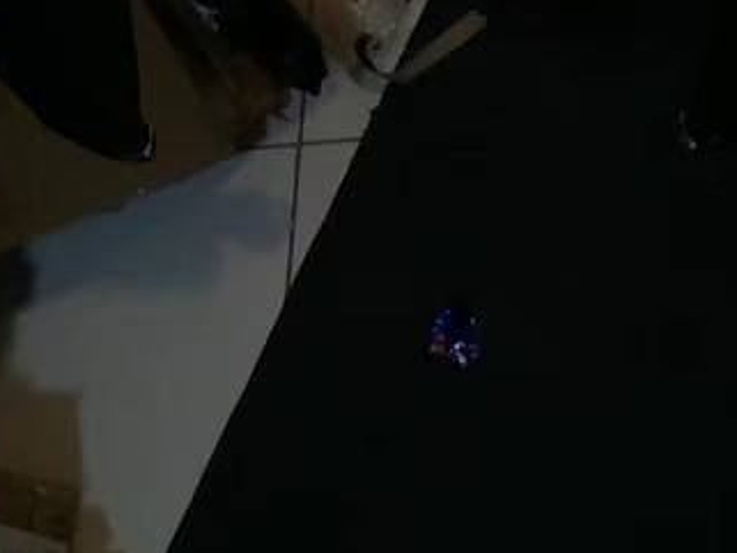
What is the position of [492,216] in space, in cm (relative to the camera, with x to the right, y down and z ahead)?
(9.1, -4.4, 67.1)

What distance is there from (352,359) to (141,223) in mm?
220

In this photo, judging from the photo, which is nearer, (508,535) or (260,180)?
(508,535)

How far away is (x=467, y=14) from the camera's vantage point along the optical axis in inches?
29.49

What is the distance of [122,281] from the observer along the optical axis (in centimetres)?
72.1

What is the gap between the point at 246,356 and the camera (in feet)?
2.214

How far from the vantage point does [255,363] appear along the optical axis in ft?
2.192

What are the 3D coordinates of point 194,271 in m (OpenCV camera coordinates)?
(-0.138, -0.004, 0.712)

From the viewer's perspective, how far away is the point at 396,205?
691 mm

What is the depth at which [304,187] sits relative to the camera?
722 mm

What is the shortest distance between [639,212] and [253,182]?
0.981ft

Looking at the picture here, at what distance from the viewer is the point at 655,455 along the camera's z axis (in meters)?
0.580

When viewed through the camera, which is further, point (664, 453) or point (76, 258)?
point (76, 258)

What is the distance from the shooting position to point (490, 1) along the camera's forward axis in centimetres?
74.9

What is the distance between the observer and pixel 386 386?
63.6 cm

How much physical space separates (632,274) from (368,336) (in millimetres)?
189

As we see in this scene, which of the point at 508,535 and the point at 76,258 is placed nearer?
the point at 508,535

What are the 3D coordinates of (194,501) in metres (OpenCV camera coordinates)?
(-0.122, 0.158, 0.636)

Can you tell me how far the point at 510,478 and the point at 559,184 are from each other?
218mm

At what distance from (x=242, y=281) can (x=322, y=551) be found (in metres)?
0.215

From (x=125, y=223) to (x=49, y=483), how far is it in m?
0.220
